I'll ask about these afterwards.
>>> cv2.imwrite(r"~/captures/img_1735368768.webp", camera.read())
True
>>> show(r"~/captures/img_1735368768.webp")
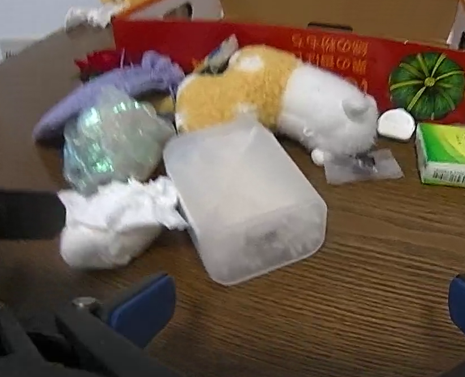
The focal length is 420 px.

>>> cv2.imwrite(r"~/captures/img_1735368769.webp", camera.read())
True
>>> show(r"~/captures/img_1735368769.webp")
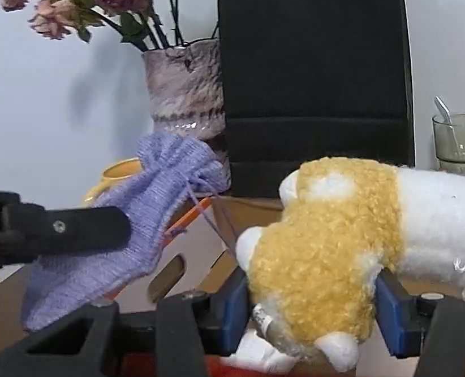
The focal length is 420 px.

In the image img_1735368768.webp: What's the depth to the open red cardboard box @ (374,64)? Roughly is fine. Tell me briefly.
Close to 29 centimetres.
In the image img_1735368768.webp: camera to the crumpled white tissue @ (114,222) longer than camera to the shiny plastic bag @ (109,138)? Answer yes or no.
no
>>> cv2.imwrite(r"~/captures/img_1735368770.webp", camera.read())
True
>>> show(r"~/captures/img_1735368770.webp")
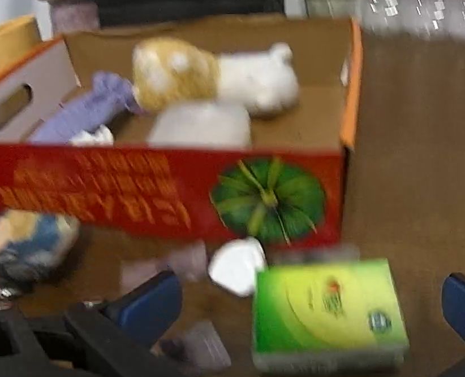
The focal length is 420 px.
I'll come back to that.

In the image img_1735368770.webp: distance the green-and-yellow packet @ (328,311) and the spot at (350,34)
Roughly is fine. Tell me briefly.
Just about 28 centimetres.
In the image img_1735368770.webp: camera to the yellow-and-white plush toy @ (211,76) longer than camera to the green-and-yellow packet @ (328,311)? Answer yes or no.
yes
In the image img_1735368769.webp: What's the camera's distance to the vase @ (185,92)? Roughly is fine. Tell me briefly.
I'd say 60 centimetres.
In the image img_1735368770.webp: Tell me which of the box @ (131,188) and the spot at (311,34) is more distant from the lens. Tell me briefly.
Probably the spot at (311,34).
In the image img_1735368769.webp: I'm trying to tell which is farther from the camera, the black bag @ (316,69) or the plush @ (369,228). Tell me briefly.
The black bag is the more distant one.
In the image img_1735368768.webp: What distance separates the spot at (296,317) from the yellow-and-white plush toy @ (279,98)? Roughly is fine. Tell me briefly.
Best guess: 15 centimetres.
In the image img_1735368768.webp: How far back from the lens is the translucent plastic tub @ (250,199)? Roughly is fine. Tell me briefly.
Its depth is about 20 centimetres.
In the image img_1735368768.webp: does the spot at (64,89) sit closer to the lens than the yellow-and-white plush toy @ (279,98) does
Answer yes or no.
no
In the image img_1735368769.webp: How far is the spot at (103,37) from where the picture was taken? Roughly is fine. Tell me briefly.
It's about 80 centimetres away.
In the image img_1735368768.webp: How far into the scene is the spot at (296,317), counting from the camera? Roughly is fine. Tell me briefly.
Its depth is about 19 centimetres.
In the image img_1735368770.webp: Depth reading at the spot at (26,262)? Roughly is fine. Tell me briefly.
22 centimetres, roughly.
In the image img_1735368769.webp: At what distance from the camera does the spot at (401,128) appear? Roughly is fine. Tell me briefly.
48 centimetres or so.
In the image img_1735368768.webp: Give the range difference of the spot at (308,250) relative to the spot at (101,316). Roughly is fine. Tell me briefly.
My estimate is 12 centimetres.
